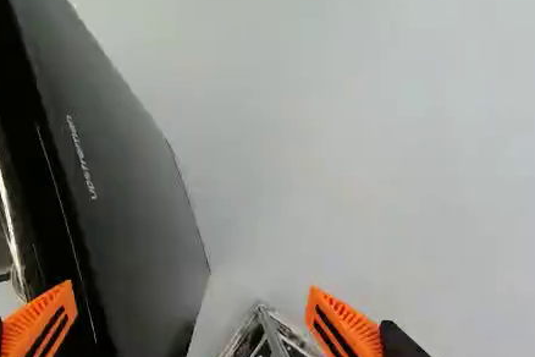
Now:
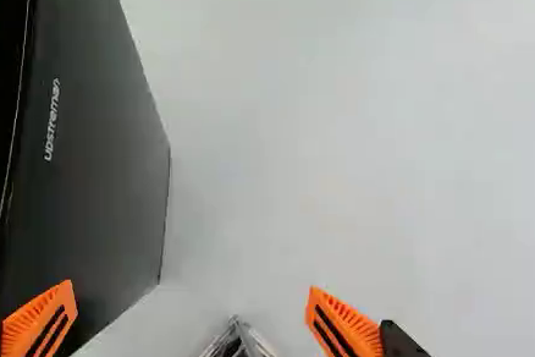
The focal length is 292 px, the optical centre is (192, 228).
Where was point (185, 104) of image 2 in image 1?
[175, 91]
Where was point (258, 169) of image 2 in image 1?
[261, 147]
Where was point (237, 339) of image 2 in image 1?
[260, 327]
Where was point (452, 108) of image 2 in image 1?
[467, 45]
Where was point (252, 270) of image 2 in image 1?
[268, 253]
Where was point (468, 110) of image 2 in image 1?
[485, 45]
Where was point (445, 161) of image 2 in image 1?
[464, 107]
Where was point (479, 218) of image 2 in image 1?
[508, 163]
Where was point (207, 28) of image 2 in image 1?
[186, 4]
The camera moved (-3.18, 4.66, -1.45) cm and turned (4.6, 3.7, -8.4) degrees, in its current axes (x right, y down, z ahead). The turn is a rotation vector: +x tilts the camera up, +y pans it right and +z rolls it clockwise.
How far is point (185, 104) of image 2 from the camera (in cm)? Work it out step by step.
In image 1: (175, 91)
Lens distortion: small
With the camera's turn undone = (175, 91) rotated by (-4.6, -3.7, 8.4) degrees = (175, 116)
Disparity in y = 116 - 104 = 12 px
Pixels from centre = 116 - 228 = -112 px
Depth = (focal length * move down - pixels from centre * move ahead) / disparity = (292 * 4.66 - (-112) * (-1.45)) / 12 = (1360.72 - 162.4) / 12 = 1198.32 / 12 = 99.9 cm
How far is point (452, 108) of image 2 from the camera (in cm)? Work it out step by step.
In image 1: (467, 45)
Lens distortion: too large to triangulate
Depth ≈ 95.8 cm
